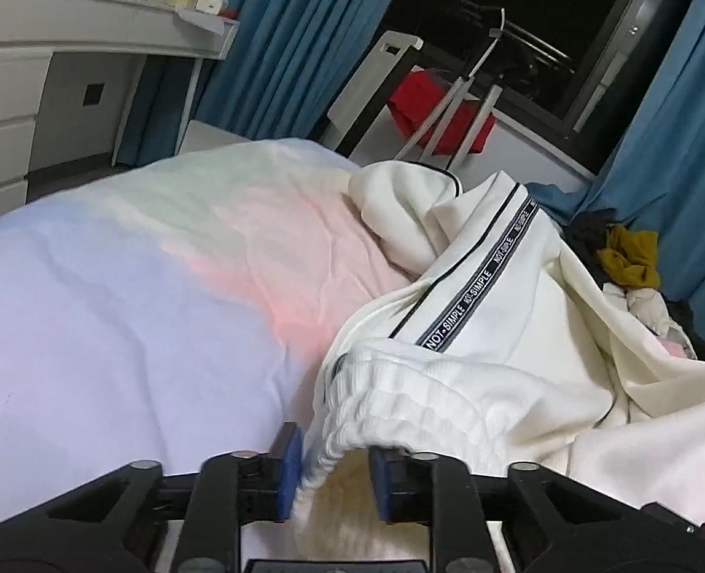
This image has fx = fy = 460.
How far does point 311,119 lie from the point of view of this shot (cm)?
about 170.4 cm
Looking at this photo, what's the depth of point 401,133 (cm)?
about 168.9 cm
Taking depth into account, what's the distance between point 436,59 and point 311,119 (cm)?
about 55.5 cm
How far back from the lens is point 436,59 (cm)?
about 165.4 cm
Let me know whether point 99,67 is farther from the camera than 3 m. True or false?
false
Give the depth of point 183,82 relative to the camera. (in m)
about 1.743 m
